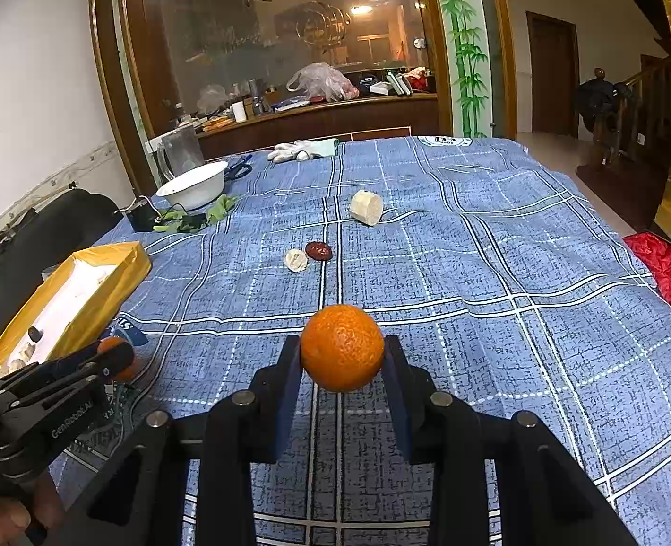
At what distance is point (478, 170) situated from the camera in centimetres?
40.5

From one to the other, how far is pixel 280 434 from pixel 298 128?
0.994m

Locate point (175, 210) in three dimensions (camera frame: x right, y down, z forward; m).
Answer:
(-0.289, -0.111, 0.459)

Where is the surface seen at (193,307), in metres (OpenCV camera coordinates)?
(-0.140, 0.034, 0.264)

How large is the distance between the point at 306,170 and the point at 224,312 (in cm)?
36.0

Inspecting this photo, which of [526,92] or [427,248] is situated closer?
[427,248]

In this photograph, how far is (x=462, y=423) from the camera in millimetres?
63

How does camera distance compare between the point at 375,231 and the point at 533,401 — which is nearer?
the point at 533,401

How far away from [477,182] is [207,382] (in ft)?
1.282

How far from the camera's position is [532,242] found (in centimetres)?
23.5

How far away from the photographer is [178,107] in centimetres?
110.7

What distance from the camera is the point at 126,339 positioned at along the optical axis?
0.228 m

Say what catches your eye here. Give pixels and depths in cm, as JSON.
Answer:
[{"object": "desk", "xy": [508, 314], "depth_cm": 19.3}]

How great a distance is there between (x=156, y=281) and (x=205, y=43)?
127.4 cm

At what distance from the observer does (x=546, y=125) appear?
267.6 centimetres

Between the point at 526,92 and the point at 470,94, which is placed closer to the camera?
the point at 470,94

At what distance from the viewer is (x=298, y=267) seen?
0.283 meters

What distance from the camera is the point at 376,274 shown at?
10.22 inches
